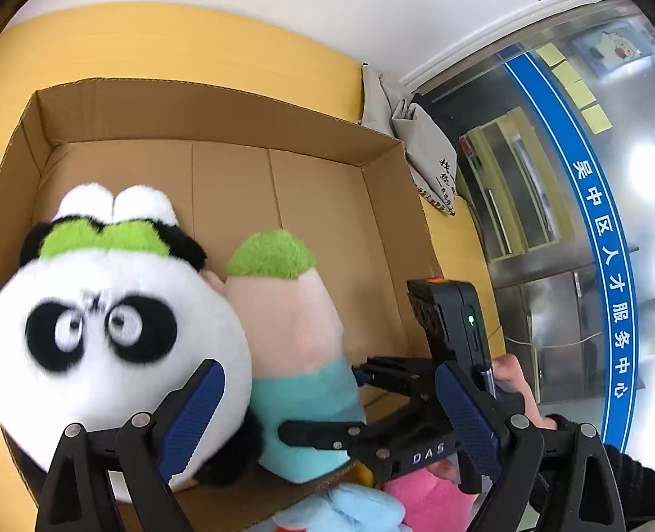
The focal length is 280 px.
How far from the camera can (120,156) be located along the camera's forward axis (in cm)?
20.0

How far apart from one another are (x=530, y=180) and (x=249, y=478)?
2.930 ft

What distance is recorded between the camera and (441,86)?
71.3cm

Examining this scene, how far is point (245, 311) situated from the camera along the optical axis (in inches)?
6.59

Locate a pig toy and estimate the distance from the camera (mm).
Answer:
(295, 356), 165 mm

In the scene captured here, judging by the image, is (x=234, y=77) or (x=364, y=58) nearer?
(x=234, y=77)

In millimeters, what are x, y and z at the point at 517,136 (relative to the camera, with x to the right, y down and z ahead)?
(559, -398, 618)

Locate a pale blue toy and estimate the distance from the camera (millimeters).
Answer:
[356, 518], 150 millimeters

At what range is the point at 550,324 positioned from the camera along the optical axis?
60.3cm

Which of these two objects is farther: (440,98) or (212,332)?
(440,98)

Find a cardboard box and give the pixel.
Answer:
(226, 109)

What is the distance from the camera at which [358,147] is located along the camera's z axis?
14.43 inches

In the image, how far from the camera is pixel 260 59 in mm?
374

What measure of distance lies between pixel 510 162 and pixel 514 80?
284 millimetres

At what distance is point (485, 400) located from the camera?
74mm

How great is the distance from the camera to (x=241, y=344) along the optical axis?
0.144 m

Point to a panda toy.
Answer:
(104, 329)

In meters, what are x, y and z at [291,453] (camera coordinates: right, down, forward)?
(-0.024, 0.121, 0.150)

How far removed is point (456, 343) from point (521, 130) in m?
0.818

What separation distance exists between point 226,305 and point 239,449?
0.082 m

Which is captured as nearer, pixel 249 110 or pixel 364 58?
pixel 249 110

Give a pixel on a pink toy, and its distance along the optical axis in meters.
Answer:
[428, 500], 0.222 meters
